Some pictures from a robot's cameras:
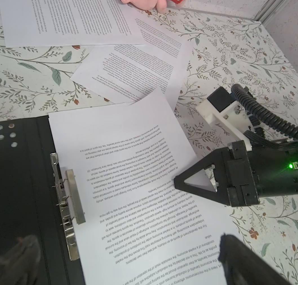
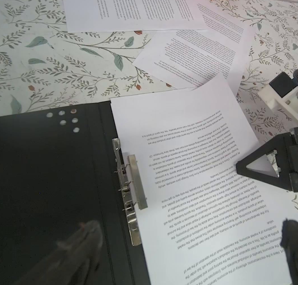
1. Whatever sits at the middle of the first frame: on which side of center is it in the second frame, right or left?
Right
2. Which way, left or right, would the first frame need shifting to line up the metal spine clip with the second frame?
Right
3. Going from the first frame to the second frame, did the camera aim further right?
No
